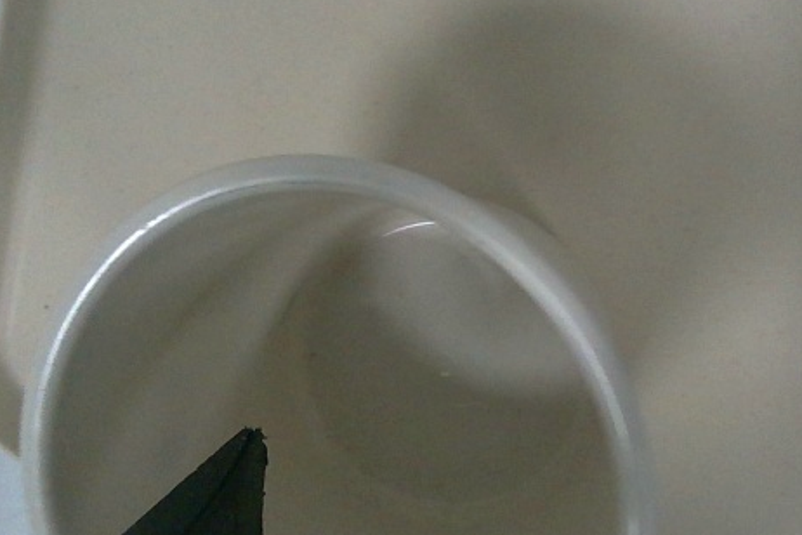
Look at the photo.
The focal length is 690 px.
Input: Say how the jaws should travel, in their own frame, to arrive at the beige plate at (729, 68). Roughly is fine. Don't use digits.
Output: Right by five centimetres, up by three centimetres and forward by nine centimetres.
